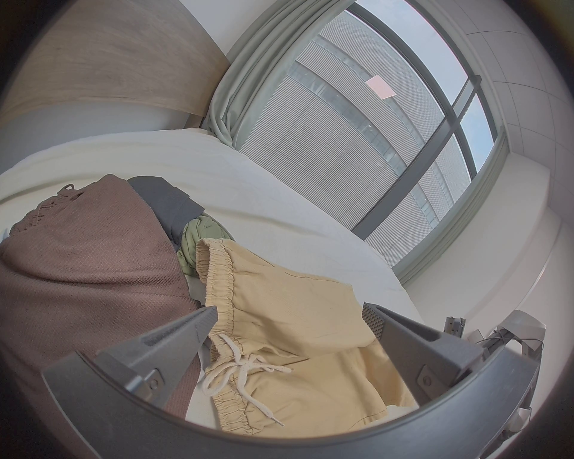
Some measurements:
- which one closer to camera, the spot at (310, 272) or the spot at (405, 144)?
- the spot at (310, 272)
- The spot at (262, 116) is how far from the camera, in cm?
- 94.2 centimeters or so.
- Is it the case that the spot at (155, 233) is closer to the camera than the spot at (241, 198)? Yes or no?
- Yes
- If I drew a straight line from the spot at (424, 285) to the spot at (241, 198), how long would it be, in cm?
- That's roughly 220.8 centimeters.
- ok so the spot at (424, 285) and the spot at (179, 141), which one is further away from the camera in this shot
- That's the spot at (424, 285).
- What is the true 3D distance from the spot at (179, 141) to the spot at (405, 144), in cm?
- approx 166.0 centimeters
- Determine the distance from the spot at (310, 272) to the spot at (155, 233). (in cm)
- My estimate is 35.7 centimeters.
